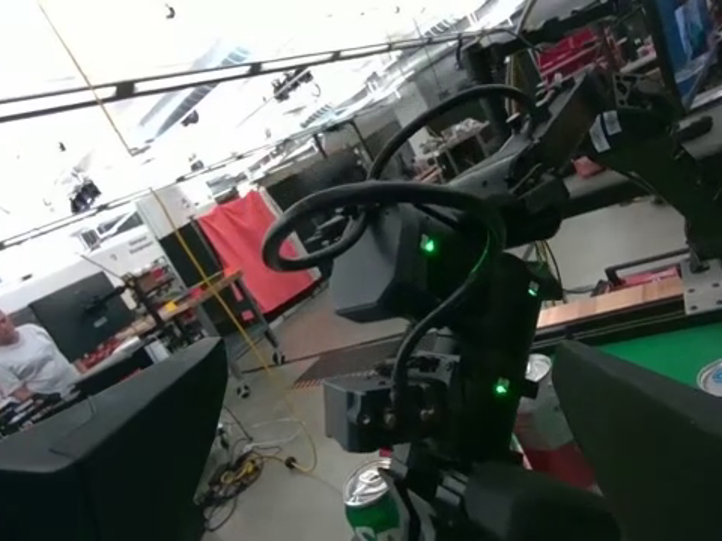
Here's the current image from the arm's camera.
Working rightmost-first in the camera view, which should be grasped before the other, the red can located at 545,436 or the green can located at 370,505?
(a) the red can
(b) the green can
(a) the red can
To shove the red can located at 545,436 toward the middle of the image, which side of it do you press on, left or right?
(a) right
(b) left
(a) right
